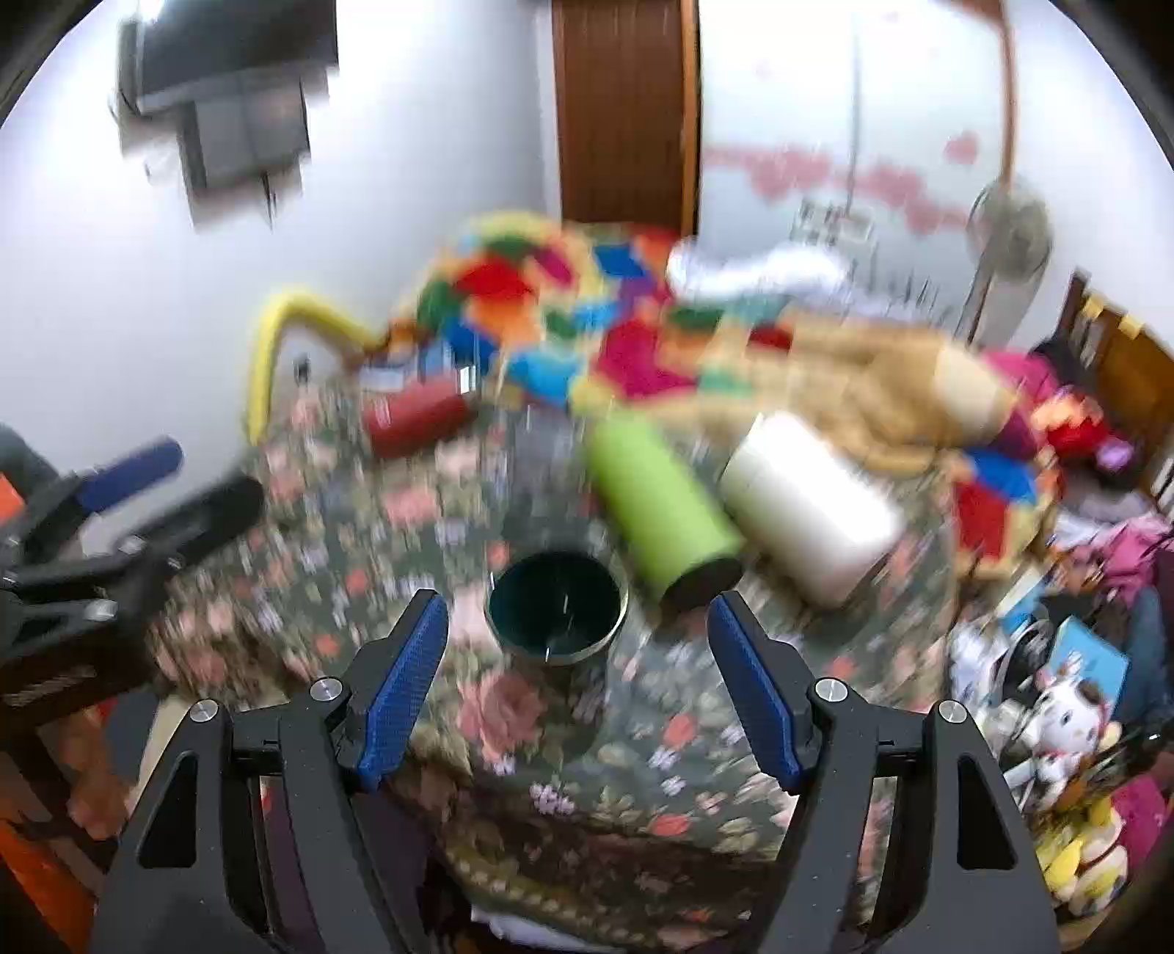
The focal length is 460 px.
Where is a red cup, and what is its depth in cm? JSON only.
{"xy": [413, 419], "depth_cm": 43.1}
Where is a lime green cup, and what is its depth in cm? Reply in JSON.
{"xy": [660, 505], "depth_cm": 30.6}
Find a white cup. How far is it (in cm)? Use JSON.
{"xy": [807, 505], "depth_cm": 27.5}
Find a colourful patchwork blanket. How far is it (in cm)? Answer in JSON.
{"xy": [588, 329], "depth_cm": 84.2}
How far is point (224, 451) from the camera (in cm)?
107.1
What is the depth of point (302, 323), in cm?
123.6
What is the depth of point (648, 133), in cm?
200.5
